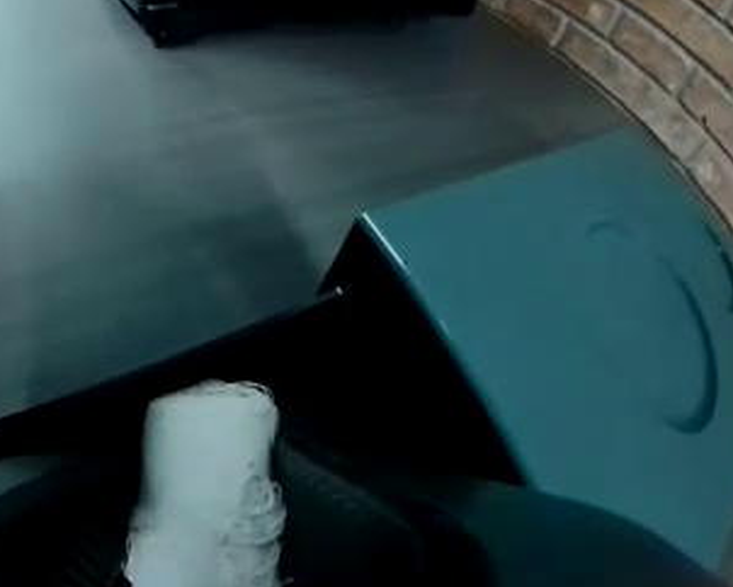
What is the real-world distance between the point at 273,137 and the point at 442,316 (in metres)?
0.166

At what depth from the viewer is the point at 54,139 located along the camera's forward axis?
5.81 inches

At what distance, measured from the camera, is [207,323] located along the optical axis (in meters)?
0.138

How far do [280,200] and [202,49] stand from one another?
6.94 inches

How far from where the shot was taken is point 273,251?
0.166 m

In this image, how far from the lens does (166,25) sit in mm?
209

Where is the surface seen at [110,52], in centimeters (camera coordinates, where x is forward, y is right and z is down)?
(20.3, -18.7, -19.6)

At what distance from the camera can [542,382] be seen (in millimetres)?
97

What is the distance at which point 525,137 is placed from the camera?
315 mm

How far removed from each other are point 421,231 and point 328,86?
0.682 feet

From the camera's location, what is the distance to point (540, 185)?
0.466 feet

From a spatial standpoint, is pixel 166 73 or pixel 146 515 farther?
pixel 166 73

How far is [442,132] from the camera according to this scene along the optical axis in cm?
27.1

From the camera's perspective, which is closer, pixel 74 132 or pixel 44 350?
pixel 44 350

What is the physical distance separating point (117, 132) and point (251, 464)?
7.70 inches

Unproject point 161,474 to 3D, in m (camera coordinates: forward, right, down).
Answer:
(0.082, -0.050, 0.050)

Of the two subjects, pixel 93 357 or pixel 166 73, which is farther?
pixel 166 73

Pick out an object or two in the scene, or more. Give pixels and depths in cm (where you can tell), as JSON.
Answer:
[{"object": "small white roll", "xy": [205, 513], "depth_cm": 8.8}, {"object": "black panel", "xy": [387, 372]}, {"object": "teal box", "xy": [603, 348]}]
